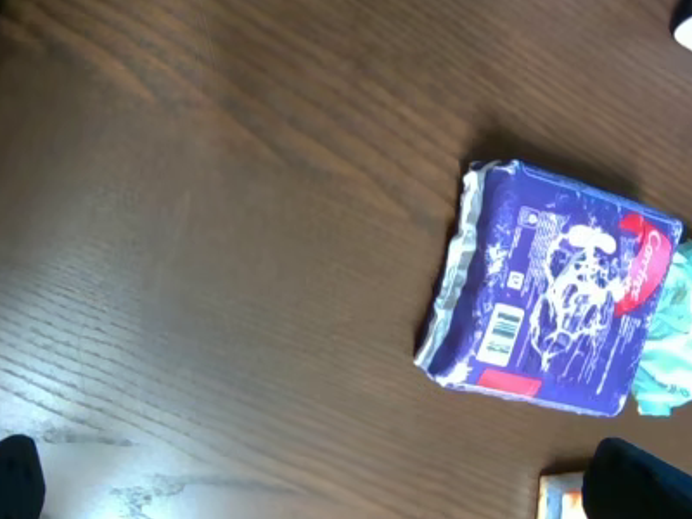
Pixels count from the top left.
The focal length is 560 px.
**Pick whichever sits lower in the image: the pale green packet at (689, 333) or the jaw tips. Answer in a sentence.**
The jaw tips are lower in the image.

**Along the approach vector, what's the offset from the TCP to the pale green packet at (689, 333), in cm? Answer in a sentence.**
For the fingertips to be even with the pale green packet at (689, 333), the arm must advance 22.6 cm.

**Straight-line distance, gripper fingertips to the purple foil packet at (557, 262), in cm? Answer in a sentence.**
Measured from the fingertips, the purple foil packet at (557, 262) is 24.9 cm away.

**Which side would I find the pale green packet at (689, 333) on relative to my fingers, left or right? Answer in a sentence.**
Measured against the claw, the pale green packet at (689, 333) lies right.

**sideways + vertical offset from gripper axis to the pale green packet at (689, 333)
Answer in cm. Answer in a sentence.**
The in-plane displacement from the gripper axis to the pale green packet at (689, 333) amounts to 23.7 cm to the right and 11.6 cm down.

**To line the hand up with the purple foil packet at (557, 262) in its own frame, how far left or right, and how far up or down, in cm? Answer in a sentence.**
Aligning the claw with the purple foil packet at (557, 262) in the gripper's frame takes 13.3 cm to the right and 5.6 cm down.

